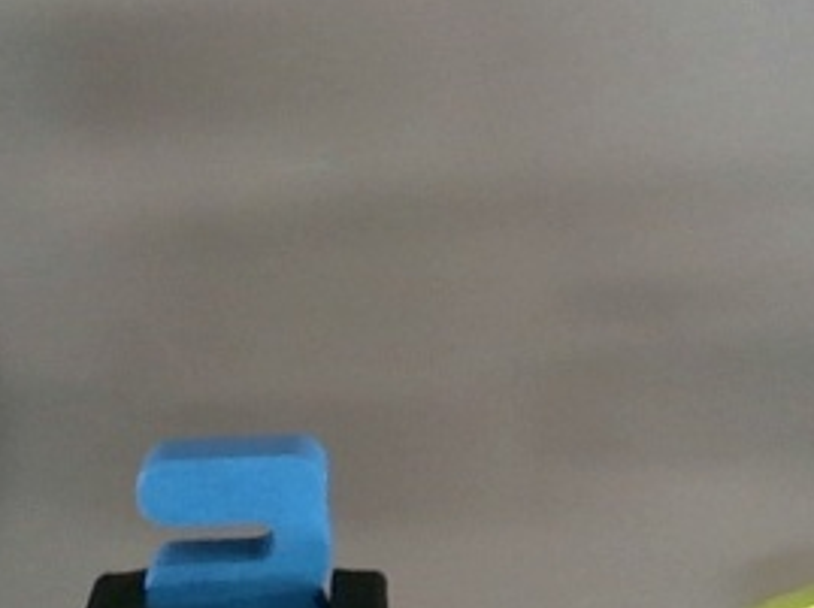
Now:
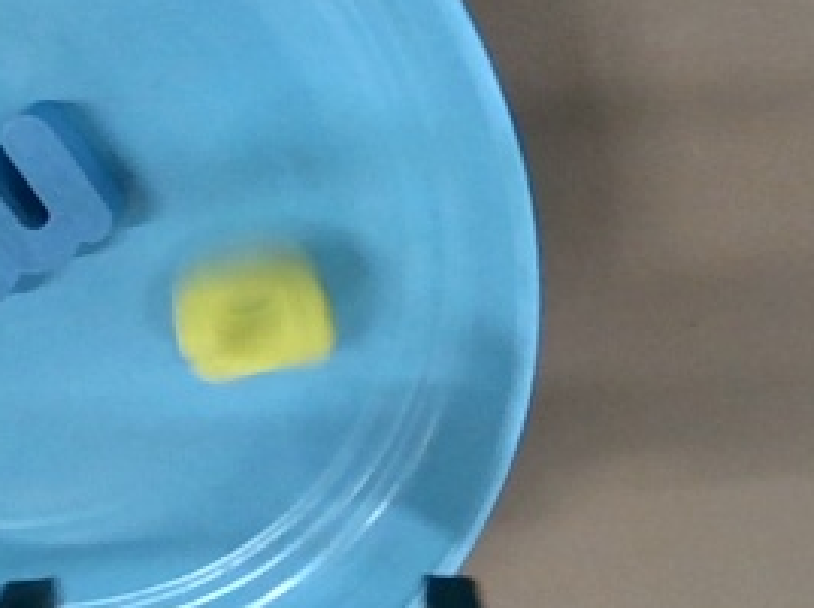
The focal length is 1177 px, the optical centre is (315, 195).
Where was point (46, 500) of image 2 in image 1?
out of view
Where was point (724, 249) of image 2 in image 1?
[20, 423]
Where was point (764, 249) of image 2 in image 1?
[47, 426]
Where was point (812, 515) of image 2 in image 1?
out of view
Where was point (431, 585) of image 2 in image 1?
on the gripper
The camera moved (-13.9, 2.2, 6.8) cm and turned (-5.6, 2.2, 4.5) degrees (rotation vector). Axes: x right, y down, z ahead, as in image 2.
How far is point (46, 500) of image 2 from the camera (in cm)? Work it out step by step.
In image 1: out of view, so can't triangulate
Depth by eye ≈ 21.6 cm
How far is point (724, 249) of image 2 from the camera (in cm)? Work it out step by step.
In image 1: (20, 423)
Lens distortion: small
Corrected for the turn = (20, 423) rotated by (5.6, -2.2, -4.5) degrees = (-9, 331)
Parallax in x = -9 - 724 = -733 px
Pixels from centre = -9 - 315 = -324 px
Depth = (focal length × move right - pixels from centre × move ahead) / parallax = (1177 × (-13.9) - (-324) × 6.8) / (-733) = (-16360.3 - (-2203.2)) / (-733) = -14157.1 / (-733) = 19.3 cm
